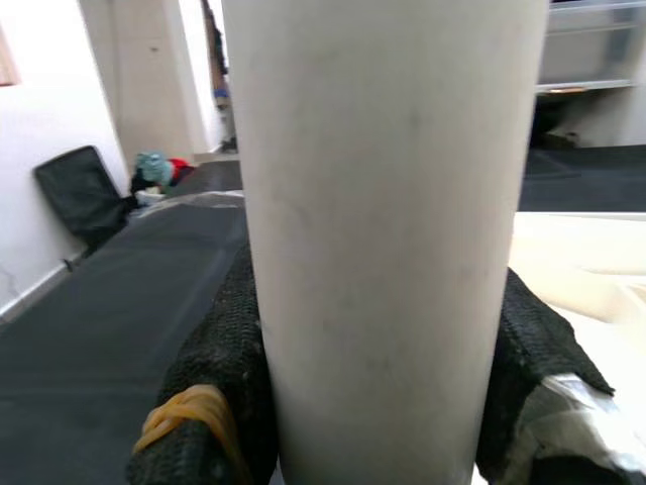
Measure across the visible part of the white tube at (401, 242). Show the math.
Physical size: about 3.7 cm
Edge pixels: (251, 242), (509, 242)
Size in pixels = 509 - 251 = 258 px
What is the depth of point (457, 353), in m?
0.053
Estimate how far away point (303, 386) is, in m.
0.056
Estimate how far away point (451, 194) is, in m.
0.055
